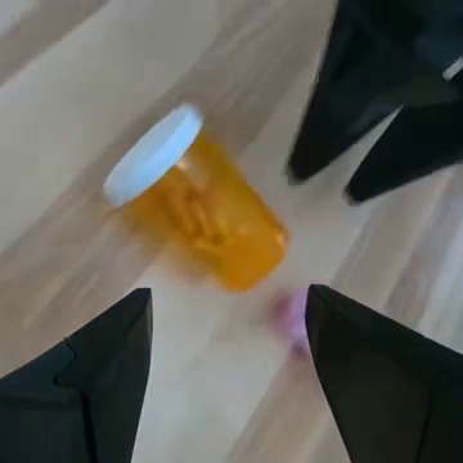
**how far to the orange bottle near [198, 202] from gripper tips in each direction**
left by 9 mm, up by 9 mm, forward by 60 mm

